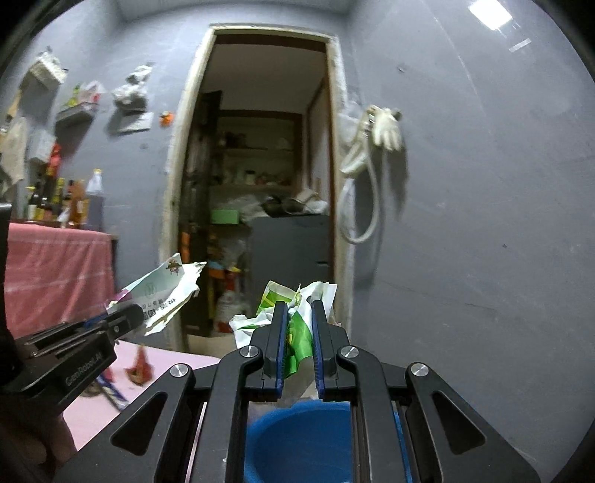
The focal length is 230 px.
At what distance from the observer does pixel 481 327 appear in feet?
1.247

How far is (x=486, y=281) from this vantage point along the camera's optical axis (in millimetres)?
385

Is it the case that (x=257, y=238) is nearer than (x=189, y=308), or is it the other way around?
(x=257, y=238)

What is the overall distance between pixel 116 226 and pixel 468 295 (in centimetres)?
120.3

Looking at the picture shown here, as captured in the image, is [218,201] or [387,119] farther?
[218,201]

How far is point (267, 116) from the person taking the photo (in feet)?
6.843

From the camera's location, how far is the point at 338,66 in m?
0.923

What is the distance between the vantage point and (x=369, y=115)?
76.2 centimetres

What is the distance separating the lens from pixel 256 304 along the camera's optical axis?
121.7cm

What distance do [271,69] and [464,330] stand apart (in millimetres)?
1994

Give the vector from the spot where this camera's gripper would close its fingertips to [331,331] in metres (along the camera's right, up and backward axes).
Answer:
(0.014, 0.001, 0.038)

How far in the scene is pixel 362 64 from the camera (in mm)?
868

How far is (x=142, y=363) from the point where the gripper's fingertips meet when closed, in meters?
0.320

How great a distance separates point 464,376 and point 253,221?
1150 millimetres

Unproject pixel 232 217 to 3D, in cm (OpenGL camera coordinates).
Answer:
(-54.4, 26.9, -194.3)

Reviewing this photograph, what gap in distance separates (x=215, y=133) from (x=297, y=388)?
75.66 inches

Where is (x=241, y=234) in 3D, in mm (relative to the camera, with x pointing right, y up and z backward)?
(-487, 116, -2026)

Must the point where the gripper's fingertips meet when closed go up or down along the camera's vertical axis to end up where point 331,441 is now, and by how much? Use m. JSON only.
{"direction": "down", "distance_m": 0.356}

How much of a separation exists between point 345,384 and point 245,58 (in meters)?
1.914

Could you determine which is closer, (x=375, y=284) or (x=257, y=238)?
(x=375, y=284)

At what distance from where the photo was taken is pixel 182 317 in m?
0.877

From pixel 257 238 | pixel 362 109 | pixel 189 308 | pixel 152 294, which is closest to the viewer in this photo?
pixel 152 294

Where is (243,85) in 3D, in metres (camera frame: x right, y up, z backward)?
(-0.458, 1.425, -1.601)

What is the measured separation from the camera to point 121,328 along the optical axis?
121mm

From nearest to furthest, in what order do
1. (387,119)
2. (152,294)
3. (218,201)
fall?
(152,294)
(387,119)
(218,201)

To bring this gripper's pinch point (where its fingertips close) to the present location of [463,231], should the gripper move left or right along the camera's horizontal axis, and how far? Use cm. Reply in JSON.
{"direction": "right", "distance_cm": 42.5}

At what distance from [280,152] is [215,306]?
157.4 cm
